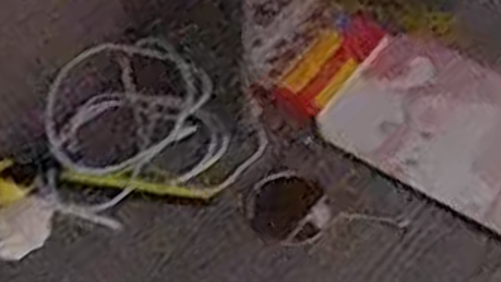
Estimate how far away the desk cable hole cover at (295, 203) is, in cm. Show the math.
Endpoints: (246, 209), (332, 209)
Physical size ≈ 6.9 cm
Size in pixels = 332 − 246 = 86 px
Focal length ≈ 1010 px
Depth = focal length × physical size / size in pixels = 1010 × 6.9 / 86 = 81.0 cm
